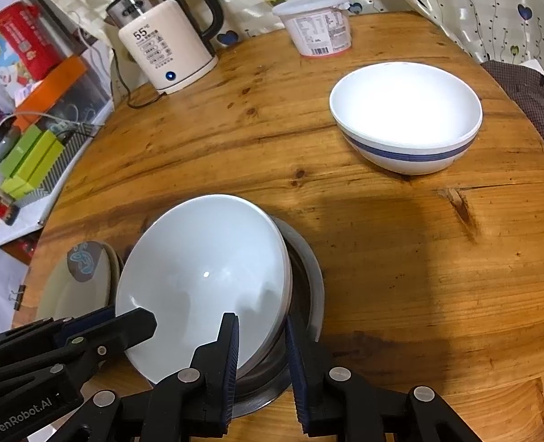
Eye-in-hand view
- How far do you reckon the spot at pixel (219, 440) is from the spot at pixel (298, 78)? Report lengths in centimeters.
- 39.8 cm.
- How far does the spot at pixel (62, 301) lie from the point of view of this shot? Report lengths in centimeters.
- 24.0 cm.
- Going by depth from the camera, is the spot at pixel (298, 78) the nearer one relative to the spot at pixel (271, 258)?
- No.
- Which is further off, the spot at pixel (385, 162) or the spot at pixel (39, 189)?
- The spot at pixel (39, 189).
- From where the camera is, is the spot at pixel (427, 197) the more distant one compared to the spot at pixel (219, 440)?
- Yes.
